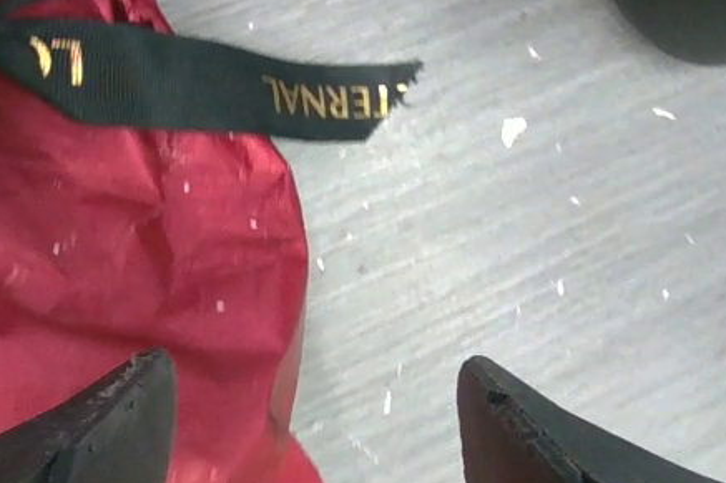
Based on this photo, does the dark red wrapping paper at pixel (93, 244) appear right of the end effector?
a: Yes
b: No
b
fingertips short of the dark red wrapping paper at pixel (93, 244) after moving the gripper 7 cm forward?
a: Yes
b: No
b
